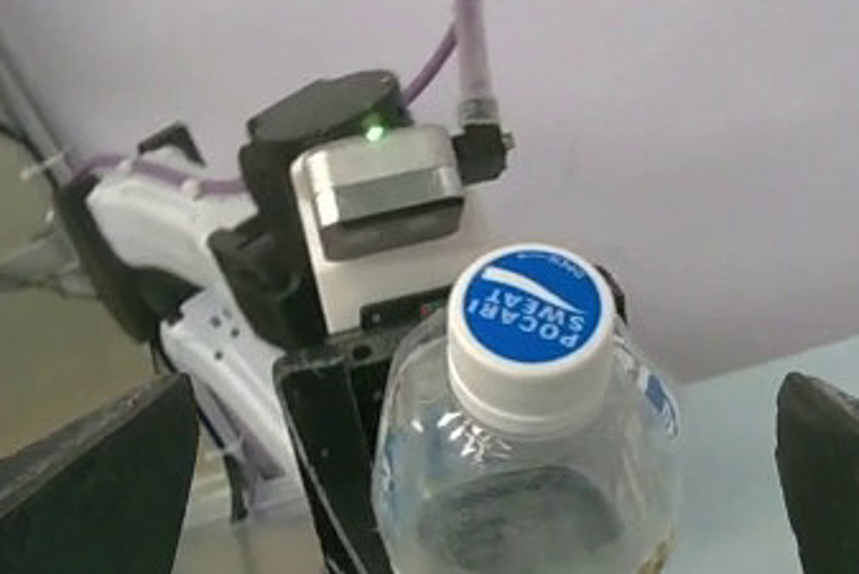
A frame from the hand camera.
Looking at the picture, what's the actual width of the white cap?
It's about 2.9 centimeters across.
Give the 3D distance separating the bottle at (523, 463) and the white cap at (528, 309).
approx 3.2 centimeters
